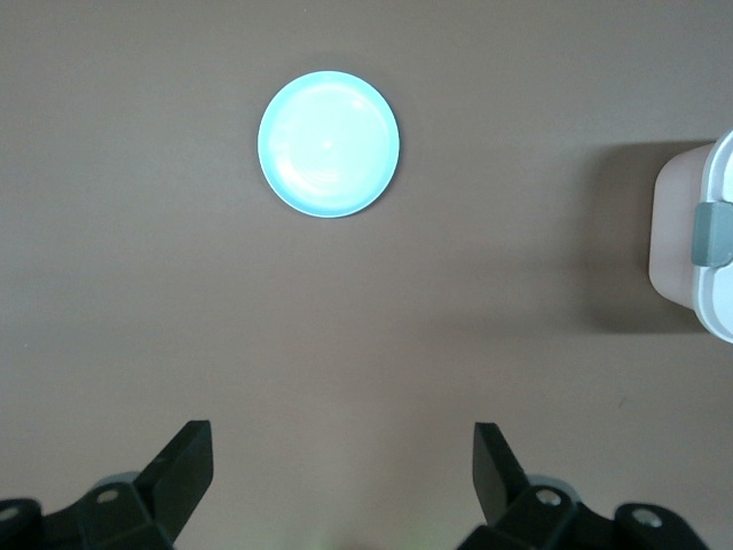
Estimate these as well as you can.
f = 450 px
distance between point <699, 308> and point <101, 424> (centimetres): 80.8
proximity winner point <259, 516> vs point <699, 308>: point <699, 308>
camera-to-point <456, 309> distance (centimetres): 62.3
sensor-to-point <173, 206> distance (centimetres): 61.6
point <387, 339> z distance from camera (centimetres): 63.3
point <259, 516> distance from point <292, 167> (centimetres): 53.0
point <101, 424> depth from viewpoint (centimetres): 67.2
